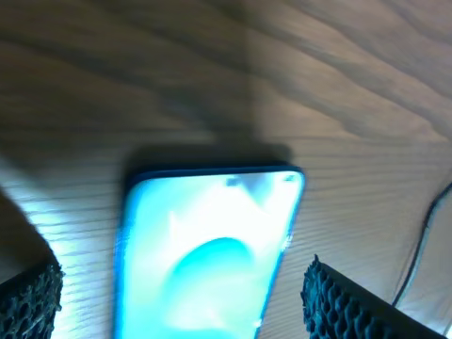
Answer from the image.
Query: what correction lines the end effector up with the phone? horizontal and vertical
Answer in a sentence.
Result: Relative to where the gripper currently aims, the phone lies 0.009 m to the right and 0.003 m up.
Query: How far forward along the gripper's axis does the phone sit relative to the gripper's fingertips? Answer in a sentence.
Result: The along-axis distance from the fingertips to the phone works out to 0.018 m.
